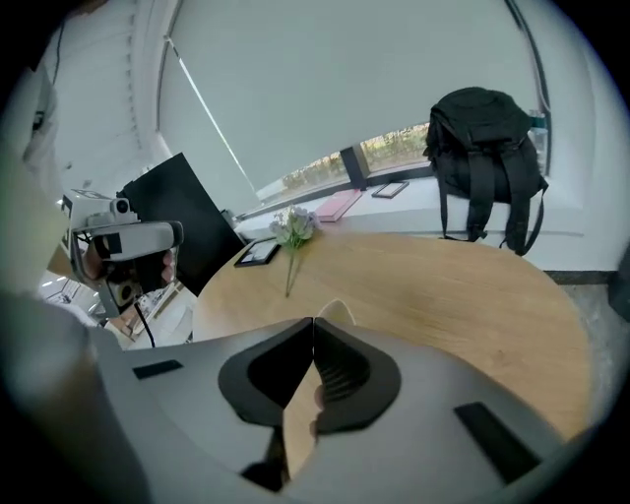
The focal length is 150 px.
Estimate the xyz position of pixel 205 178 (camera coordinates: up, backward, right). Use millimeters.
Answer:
(802, -1335, -1231)

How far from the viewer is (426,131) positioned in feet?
1.436

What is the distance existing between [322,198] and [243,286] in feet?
2.374

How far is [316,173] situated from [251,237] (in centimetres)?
77.7

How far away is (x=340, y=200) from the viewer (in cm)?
67.9

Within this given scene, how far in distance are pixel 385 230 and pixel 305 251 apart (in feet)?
1.092

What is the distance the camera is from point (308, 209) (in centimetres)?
87.6

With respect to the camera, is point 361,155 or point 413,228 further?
point 361,155

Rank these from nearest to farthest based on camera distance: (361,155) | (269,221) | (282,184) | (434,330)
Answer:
(434,330) → (361,155) → (269,221) → (282,184)

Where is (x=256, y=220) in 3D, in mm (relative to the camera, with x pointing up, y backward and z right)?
(282, -1340, -564)

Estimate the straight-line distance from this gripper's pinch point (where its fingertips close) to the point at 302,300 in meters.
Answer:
0.170

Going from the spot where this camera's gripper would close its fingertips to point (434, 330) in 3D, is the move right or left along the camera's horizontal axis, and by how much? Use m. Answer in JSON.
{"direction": "right", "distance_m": 0.146}

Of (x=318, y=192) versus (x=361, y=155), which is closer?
(x=361, y=155)

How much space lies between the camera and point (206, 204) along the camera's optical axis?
2.101 ft

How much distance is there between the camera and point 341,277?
0.895ft

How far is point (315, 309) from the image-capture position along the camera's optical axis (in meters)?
0.242

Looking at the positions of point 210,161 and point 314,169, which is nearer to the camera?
point 314,169

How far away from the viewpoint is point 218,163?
3.595 feet

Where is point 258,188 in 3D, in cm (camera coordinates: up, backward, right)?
(49.0, -107.8, -45.3)

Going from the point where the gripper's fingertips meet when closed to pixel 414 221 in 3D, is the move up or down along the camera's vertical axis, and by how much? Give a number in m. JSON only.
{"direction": "up", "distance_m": 0.151}

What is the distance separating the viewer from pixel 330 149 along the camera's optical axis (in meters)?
0.632

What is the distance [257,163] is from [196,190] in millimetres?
475

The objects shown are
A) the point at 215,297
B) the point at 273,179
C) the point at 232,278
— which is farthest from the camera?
the point at 273,179

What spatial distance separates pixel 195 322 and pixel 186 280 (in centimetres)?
39.2

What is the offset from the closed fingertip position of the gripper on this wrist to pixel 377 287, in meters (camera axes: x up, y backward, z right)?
(-0.005, -0.113, 0.103)

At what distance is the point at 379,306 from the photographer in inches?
7.69

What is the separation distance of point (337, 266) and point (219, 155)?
1.421 m
